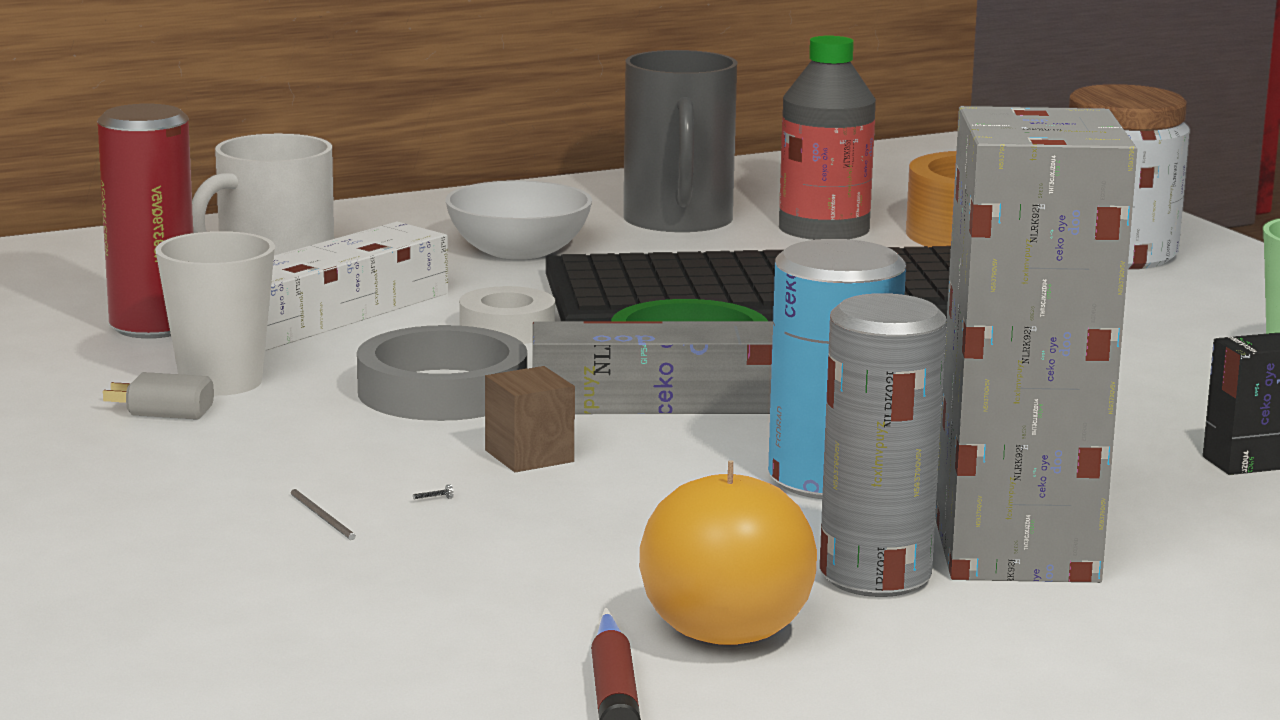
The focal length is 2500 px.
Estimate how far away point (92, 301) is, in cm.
157.4
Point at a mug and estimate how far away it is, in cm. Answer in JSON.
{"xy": [272, 189], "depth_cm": 160.3}
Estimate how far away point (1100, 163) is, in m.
1.12
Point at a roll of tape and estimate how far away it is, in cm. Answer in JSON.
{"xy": [507, 310], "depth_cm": 150.8}
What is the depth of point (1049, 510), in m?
1.17
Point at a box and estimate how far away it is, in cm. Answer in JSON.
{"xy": [354, 280], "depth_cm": 153.2}
